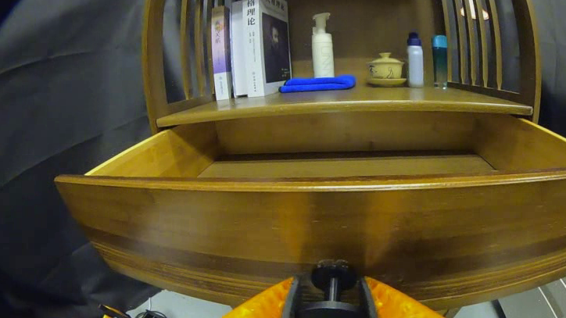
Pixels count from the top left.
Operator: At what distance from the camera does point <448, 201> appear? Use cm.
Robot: Depth: 9.6 centimeters.
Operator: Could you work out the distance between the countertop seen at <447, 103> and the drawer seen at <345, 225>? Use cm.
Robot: Looks like 24.1 centimeters.
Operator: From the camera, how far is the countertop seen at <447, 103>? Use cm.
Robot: 25.0 centimeters from the camera.
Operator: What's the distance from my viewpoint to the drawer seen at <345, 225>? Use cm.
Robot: 11.3 centimeters.
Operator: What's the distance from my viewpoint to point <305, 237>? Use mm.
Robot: Estimated at 120 millimeters.
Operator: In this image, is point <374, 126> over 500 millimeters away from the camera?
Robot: No.
